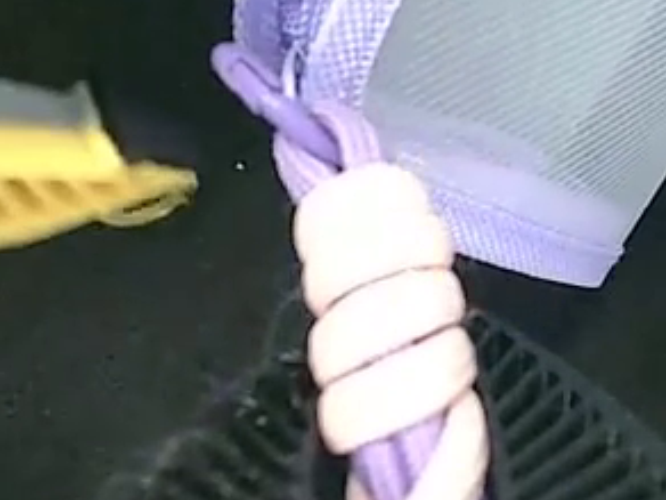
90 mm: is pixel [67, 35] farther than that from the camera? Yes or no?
Yes
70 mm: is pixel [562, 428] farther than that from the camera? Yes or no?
Yes
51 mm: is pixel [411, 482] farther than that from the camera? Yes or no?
Yes
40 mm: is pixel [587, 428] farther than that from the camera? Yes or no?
Yes
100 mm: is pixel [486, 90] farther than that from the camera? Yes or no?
Yes
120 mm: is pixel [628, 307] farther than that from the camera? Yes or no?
Yes
